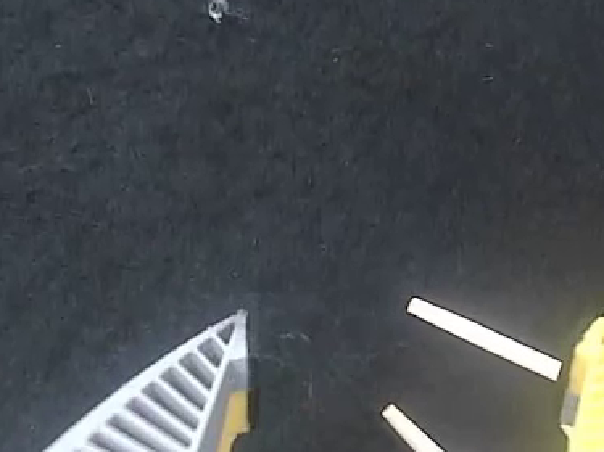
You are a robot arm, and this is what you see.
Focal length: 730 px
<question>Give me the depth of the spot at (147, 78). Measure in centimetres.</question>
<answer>21.7 centimetres</answer>
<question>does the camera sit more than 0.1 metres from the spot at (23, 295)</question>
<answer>yes</answer>
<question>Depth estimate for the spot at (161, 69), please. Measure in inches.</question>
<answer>8.6 inches</answer>
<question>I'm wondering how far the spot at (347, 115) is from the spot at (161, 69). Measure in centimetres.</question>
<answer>5.6 centimetres</answer>
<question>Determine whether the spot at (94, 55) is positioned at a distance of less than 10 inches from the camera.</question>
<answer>yes</answer>
